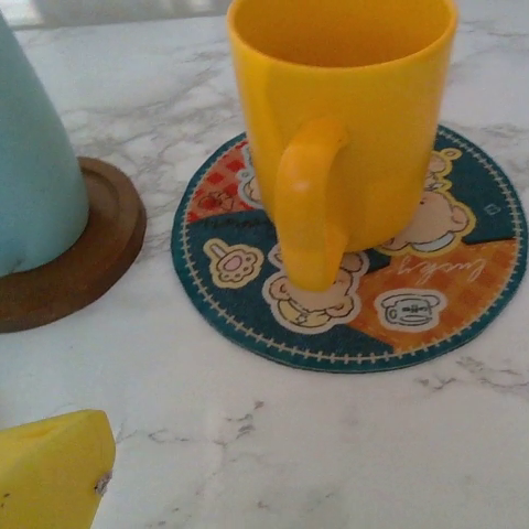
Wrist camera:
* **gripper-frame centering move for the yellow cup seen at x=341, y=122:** right by 0.4 cm, up by 5.6 cm
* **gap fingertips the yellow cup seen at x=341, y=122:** 9.5 cm
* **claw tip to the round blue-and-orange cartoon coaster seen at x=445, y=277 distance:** 12.6 cm
